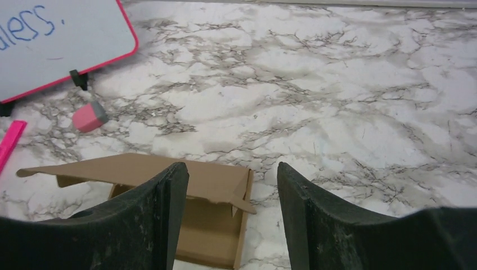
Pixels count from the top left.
### If a spotlight crossed the photo starting at the left edge, would it light the pink eraser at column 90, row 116 before or after lighting the centre?
Before

### If the camera had to dodge the pink eraser, which way should it dodge, right or left?
Right

